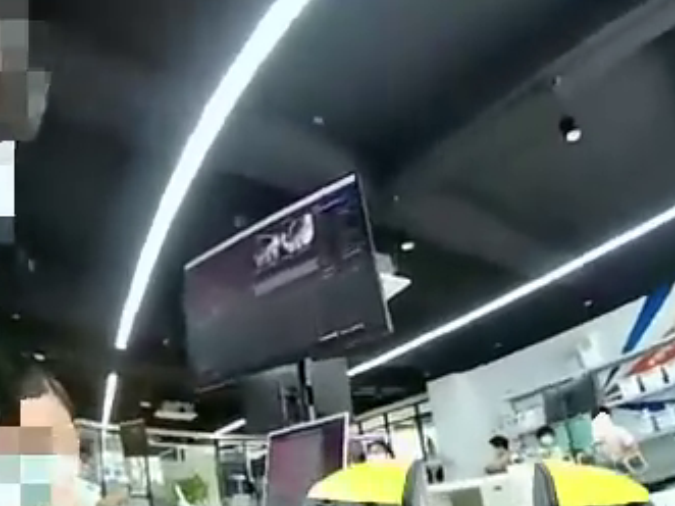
[INFO] the spot at pixel 123,166 depth estimate: 289 centimetres
[INFO] depth to the spot at pixel 527,162: 305 centimetres
[INFO] the spot at pixel 470,502 distance from viewpoint: 337 centimetres
[INFO] distance from camera to the spot at pixel 618,166: 299 centimetres
[INFO] camera-to-spot at pixel 463,39 distance: 230 centimetres
[INFO] the spot at pixel 406,68 camera depth: 250 centimetres
